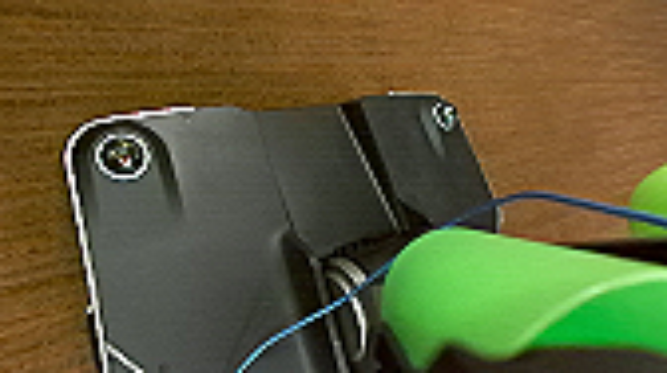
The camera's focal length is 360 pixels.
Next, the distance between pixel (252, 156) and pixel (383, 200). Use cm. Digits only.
22.7
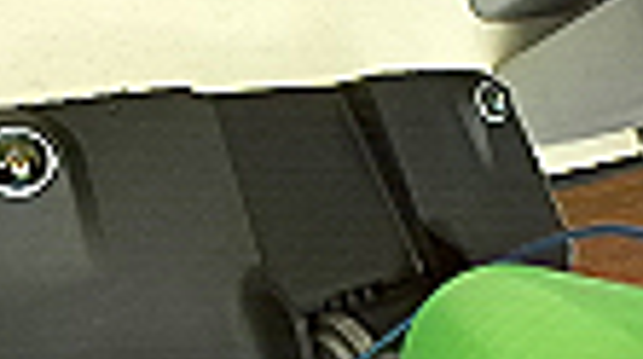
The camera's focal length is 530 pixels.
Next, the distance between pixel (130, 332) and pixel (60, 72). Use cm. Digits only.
44.9
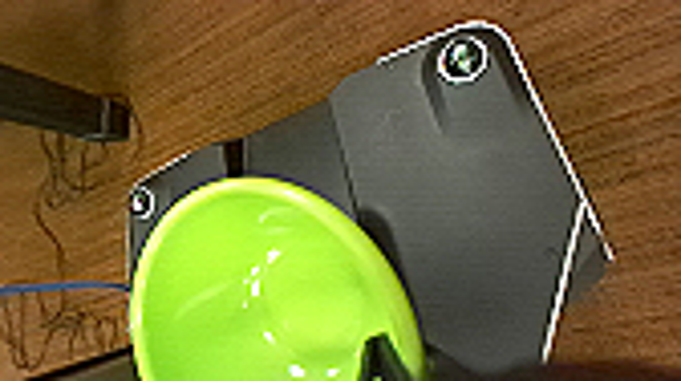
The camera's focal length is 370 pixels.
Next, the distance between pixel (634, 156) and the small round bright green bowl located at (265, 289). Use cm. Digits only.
61.9
